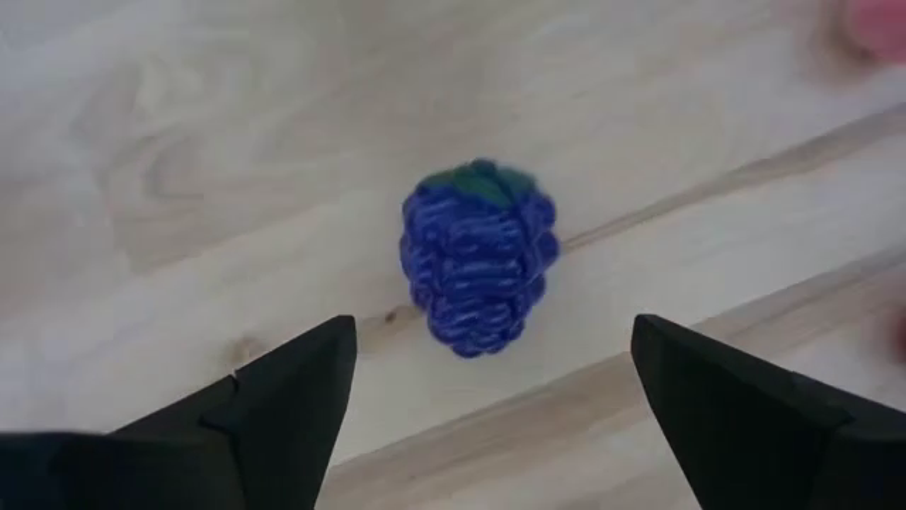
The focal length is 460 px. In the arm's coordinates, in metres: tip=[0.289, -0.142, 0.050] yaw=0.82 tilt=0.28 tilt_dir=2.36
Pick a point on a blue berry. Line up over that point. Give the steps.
Blue berry: at (480, 255)
Spot straight below the gripper: (490, 317)
Gap right in the picture: about -0.004 m
Gap up in the picture: about 0.020 m
Picture right, in the arm's axes = (cos(yaw), sin(yaw)) = (cos(0.82), sin(0.82)) = (0.682, 0.731)
Picture up, in the arm's axes = (-sin(yaw), cos(yaw)) = (-0.731, 0.682)
Move = gap right * picture right + gap up * picture up = -0.004 * (0.682, 0.731) + 0.020 * (-0.731, 0.682) = (-0.017, 0.011) m
Goal = tip + move = (0.289, -0.142) + (-0.017, 0.011) = (0.272, -0.131) m
Length of the move = sqrt((-0.017)^2 + 0.011^2) = 0.02025 m
Lined up before moving (within 0.02 m)? 0.02025 >= 0.02, so no
